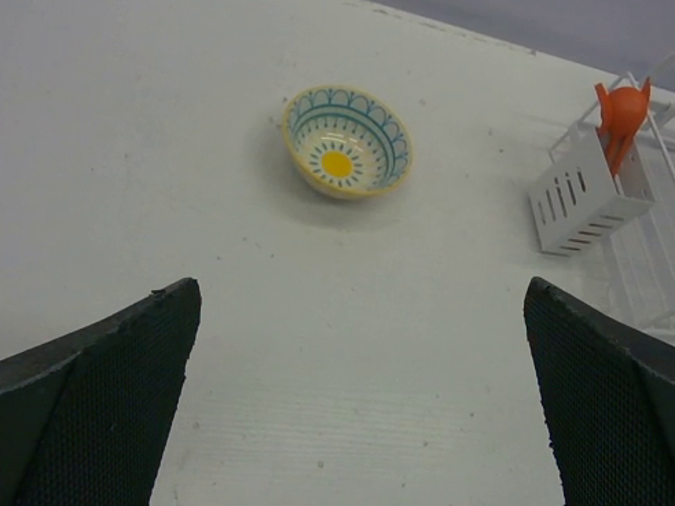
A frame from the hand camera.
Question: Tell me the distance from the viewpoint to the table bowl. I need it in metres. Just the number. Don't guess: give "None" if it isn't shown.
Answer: 0.531

